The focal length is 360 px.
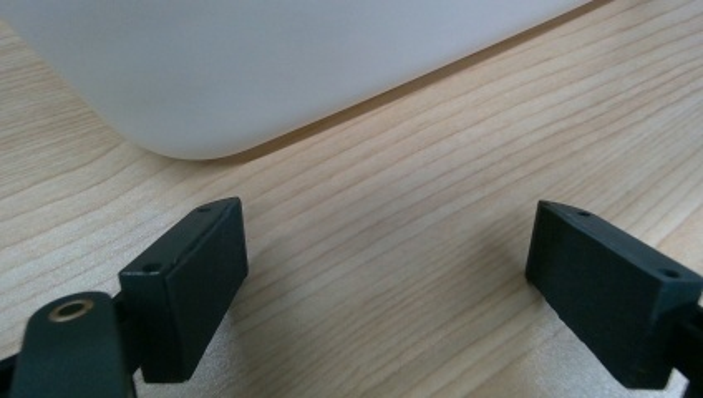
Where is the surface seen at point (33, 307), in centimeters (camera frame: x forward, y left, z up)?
(10.0, 8.9, -3.0)

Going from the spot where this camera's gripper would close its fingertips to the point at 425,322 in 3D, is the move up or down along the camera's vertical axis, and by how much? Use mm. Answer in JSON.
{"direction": "down", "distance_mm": 27}

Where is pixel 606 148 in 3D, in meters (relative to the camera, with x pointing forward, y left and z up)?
(0.125, -0.089, 0.018)

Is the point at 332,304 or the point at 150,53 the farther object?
the point at 332,304

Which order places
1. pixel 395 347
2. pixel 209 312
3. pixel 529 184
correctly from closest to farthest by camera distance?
pixel 209 312 → pixel 395 347 → pixel 529 184

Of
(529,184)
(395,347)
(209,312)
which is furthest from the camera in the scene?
(529,184)

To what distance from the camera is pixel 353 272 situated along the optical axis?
0.347 ft

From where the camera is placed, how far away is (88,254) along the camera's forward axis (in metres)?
0.107

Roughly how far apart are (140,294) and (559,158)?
12.8 cm

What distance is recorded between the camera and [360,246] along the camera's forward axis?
109 mm

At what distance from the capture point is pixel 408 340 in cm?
9.7

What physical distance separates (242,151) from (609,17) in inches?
6.59

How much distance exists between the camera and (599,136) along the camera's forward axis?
127 mm

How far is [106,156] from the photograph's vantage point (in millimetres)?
123

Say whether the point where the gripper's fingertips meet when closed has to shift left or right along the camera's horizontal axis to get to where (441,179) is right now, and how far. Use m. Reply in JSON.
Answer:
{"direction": "right", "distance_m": 0.020}

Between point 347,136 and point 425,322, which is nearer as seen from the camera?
point 425,322

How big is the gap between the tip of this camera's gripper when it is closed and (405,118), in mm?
42

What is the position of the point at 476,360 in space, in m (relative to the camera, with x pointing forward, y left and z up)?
(0.095, -0.033, -0.043)

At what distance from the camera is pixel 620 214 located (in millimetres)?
113

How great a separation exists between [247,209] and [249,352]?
4.3cm

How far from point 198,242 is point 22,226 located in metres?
0.083

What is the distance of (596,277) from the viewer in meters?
0.066

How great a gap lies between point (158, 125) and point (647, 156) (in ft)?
0.515

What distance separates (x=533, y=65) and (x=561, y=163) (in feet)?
0.153

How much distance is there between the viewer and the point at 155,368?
63 millimetres

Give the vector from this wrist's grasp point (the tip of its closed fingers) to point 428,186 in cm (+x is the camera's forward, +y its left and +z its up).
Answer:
(0.5, -1.6, 1.2)

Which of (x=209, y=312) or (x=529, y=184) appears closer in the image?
(x=209, y=312)
